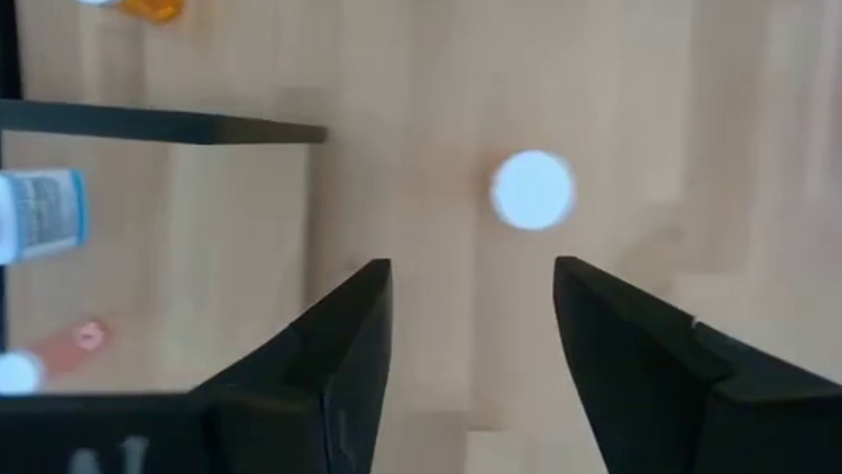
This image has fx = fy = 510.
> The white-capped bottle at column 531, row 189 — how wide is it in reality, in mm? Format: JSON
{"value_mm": 48}
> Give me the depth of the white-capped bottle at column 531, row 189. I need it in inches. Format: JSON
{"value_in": 11}
